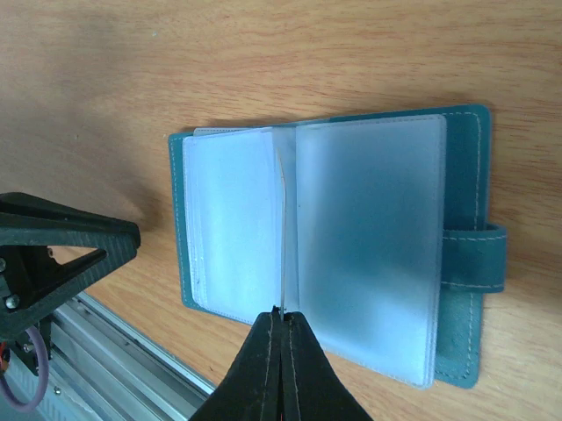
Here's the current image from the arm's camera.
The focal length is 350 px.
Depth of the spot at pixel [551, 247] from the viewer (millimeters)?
112 mm, roughly.

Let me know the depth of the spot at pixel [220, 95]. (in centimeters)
18.2 cm or so.

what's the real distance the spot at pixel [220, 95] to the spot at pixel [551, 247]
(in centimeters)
Roughly 15.7 cm.

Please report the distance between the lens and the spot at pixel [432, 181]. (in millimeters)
Close to 114 mm.

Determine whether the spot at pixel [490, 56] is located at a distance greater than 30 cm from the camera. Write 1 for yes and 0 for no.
0

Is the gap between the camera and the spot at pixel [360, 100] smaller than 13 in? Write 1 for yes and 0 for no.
1

